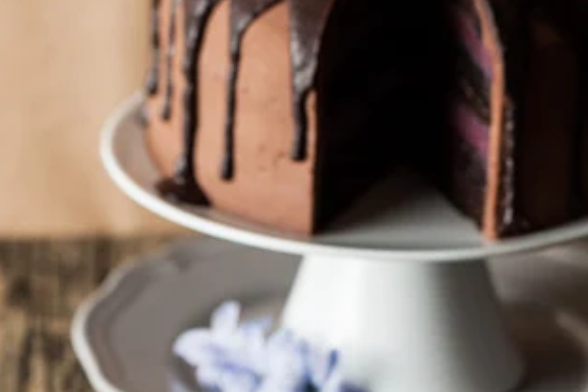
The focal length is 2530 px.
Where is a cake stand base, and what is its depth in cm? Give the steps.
Position in the image: (408, 330)
Endpoints: (293, 287), (521, 375)
Size in pixels = √((521 − 293)² + (375 − 287)²) = 244 px
True size ≈ 10.2 cm
Distance = focal length × true size / size in pixels = 2530 × 10.2 / 244 = 105.8 cm
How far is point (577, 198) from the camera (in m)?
1.002
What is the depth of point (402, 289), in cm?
105.2
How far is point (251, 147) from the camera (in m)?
1.003
